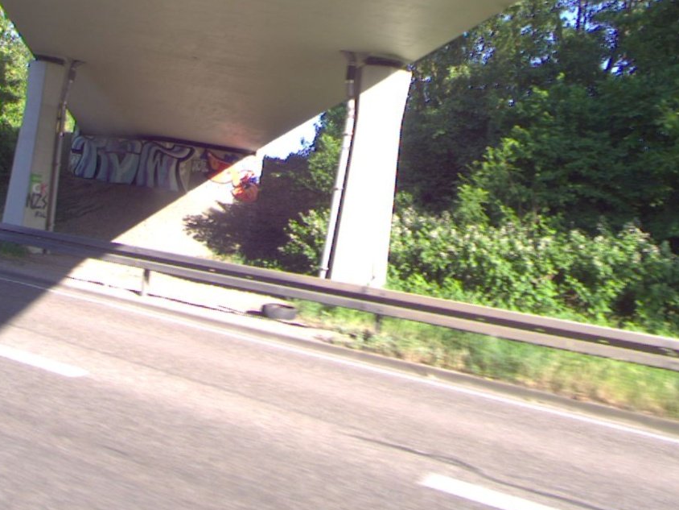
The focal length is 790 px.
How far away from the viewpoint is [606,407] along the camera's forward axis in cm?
820

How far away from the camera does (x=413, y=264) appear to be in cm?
2015

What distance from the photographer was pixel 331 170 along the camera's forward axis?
27.1 meters

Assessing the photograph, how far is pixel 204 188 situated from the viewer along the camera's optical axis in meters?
34.9

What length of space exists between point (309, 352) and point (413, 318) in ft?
4.30

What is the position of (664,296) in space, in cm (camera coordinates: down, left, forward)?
(81, -688, 1775)

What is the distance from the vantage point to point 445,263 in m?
19.2

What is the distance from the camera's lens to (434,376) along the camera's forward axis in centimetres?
895

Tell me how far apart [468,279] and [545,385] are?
417 inches

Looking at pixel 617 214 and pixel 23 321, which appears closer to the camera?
pixel 23 321

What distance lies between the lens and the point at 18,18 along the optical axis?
15.6 meters

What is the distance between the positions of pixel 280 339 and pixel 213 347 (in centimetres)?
128

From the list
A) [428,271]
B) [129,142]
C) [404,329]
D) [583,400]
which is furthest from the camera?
[129,142]

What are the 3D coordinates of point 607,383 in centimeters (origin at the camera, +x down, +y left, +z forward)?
(125, -273, 854)

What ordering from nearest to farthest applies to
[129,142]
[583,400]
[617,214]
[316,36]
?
[583,400], [316,36], [617,214], [129,142]

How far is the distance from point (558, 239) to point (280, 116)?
8.99 metres

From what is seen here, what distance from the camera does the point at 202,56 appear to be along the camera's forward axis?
1707 cm

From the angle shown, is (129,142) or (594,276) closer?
(594,276)

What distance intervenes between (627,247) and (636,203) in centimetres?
358

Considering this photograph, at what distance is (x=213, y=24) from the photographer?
14182 millimetres

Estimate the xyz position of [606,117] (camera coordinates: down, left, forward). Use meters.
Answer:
(-3.68, -7.32, 22.53)

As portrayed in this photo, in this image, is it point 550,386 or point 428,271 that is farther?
point 428,271

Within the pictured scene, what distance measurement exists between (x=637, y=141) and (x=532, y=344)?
15350 millimetres
